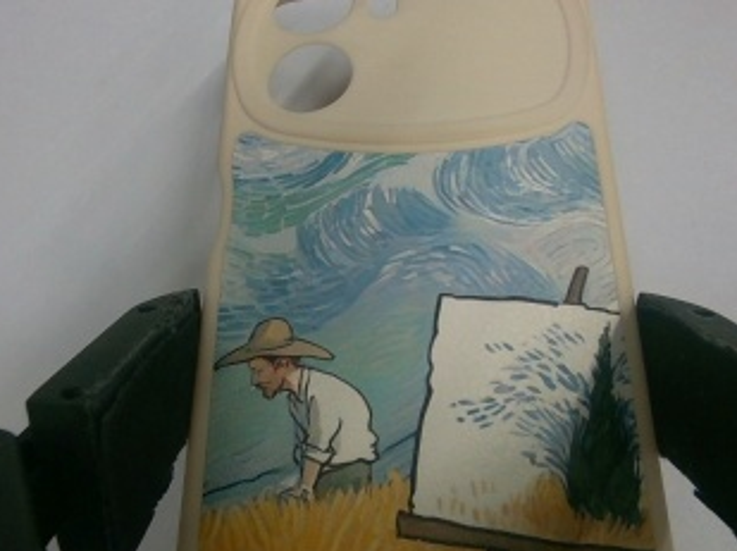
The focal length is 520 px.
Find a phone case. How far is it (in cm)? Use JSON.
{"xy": [423, 440], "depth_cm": 7.9}
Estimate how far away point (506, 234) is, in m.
0.09
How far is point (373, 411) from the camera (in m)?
0.08
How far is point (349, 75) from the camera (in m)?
0.10
